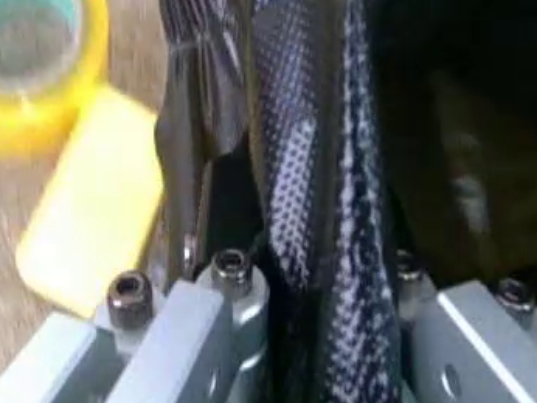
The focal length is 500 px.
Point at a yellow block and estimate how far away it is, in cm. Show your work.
Pixel: (92, 214)
Endpoints: (49, 179), (152, 229)
Size in pixels = √((152 - 49)² + (229 - 179)²) = 114 px
Real size ≈ 7.1 cm
Depth = focal length · real size / size in pixels = 500 · 7.1 / 114 = 31.1 cm
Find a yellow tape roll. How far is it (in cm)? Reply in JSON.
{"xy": [16, 47], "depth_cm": 37.2}
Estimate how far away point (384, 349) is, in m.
0.08
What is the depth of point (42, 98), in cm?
32.8
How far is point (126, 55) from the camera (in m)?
0.39
